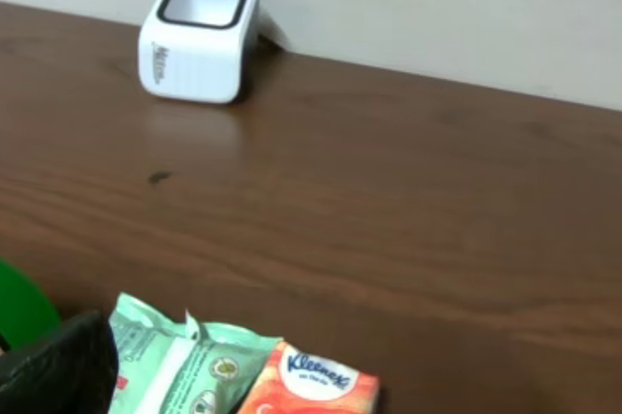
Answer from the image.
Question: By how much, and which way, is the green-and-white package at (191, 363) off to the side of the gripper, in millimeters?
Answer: The left/right gap between the gripper fingers and the green-and-white package at (191, 363) measures 83 mm to the left.

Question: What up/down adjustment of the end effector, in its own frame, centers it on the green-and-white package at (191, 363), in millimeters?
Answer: The TCP, moving up or down in gripper coordinates to center on the green-and-white package at (191, 363), needs to go 107 mm down.

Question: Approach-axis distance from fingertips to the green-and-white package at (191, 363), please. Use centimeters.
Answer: The gripper's remaining advance to be level with the green-and-white package at (191, 363) is 10 cm.

